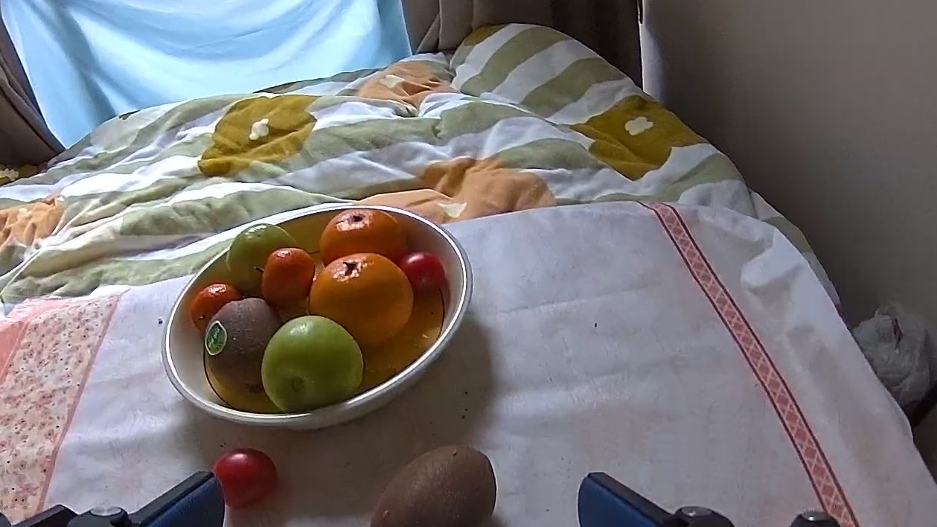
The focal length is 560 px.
Scanning the photo from the right edge inward, does the kiwi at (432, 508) show up earlier than the red tomato at (245, 474)?

yes

Drawing a vertical divider line midway between the red tomato at (245, 474) and the kiwi, which side of it is the red tomato at (245, 474) on, right or left?

left

Bucketing x into two bins where bin 0 is the right half, which does the green apple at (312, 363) fall in, column 0 or column 1?

column 1

Moving the green apple away from the photo's centre by pushing: which side is the pusher on, right or left?

right

